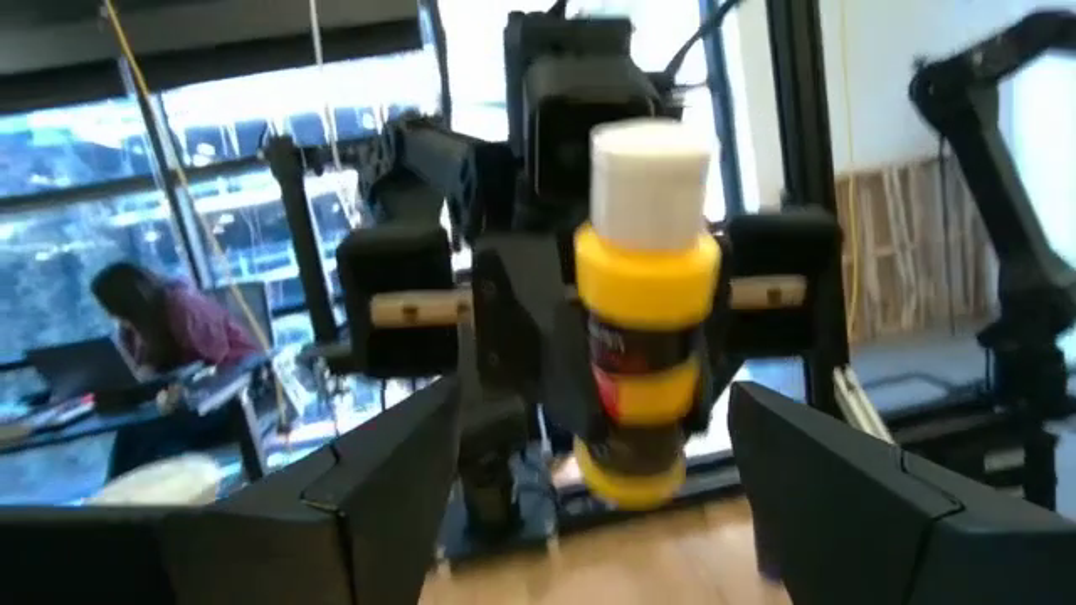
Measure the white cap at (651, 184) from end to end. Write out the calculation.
Real span ≈ 2.3 cm
Edges: (592, 184), (705, 184)
Span in pixels = 705 - 592 = 113 px
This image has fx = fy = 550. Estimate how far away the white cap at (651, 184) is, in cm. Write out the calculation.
Distance = focal length × real span / span in pixels = 550 × 2.3 / 113 = 11.2 cm
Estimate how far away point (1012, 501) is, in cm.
6.2
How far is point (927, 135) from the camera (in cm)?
292.5
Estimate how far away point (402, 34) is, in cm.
280.9
